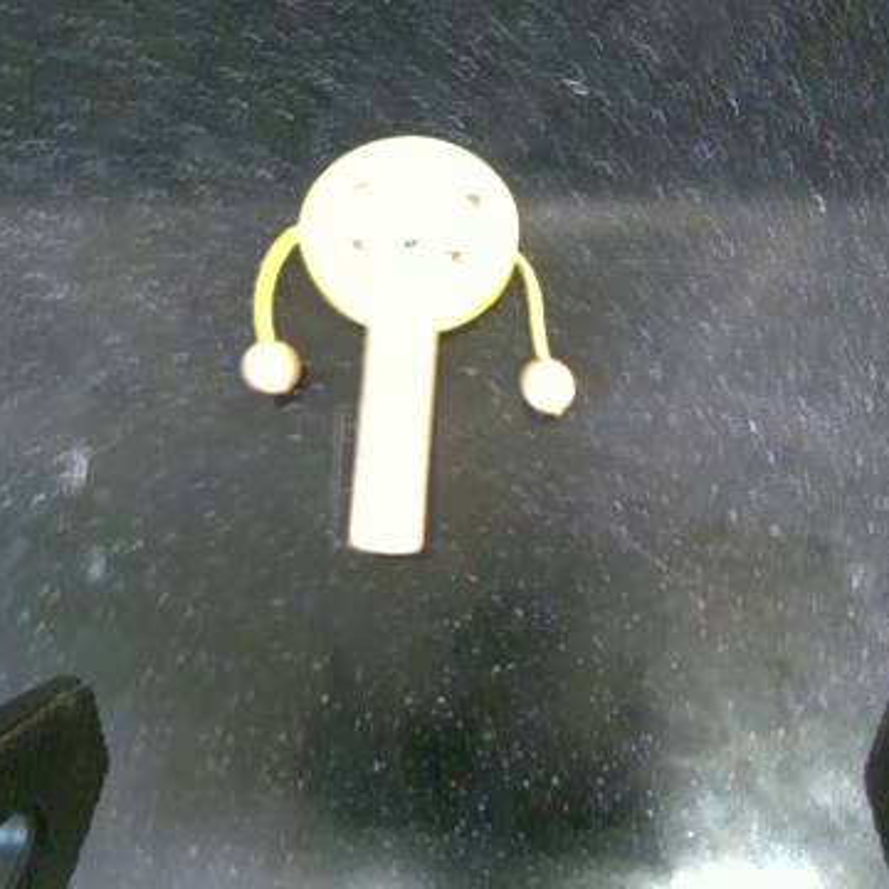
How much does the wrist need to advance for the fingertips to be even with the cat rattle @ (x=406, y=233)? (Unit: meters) Approximately 0.118m
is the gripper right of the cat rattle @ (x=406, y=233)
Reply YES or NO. YES
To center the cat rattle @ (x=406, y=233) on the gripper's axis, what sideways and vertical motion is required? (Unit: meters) Left: 0.021m and up: 0.029m
